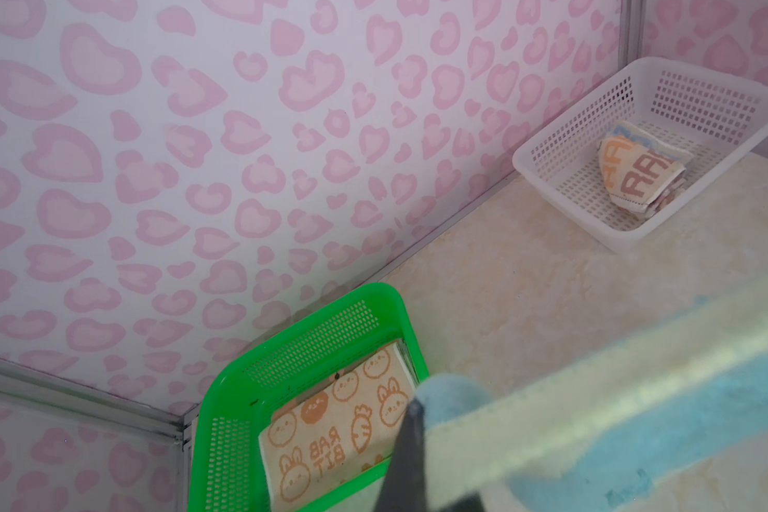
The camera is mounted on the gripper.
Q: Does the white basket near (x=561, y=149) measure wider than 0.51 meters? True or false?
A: false
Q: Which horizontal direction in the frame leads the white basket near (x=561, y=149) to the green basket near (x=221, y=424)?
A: left
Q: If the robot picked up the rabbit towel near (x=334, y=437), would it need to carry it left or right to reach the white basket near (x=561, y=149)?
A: right
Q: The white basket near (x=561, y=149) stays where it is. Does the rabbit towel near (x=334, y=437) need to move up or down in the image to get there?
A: up
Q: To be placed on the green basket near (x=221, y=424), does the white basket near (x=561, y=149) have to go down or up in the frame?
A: down
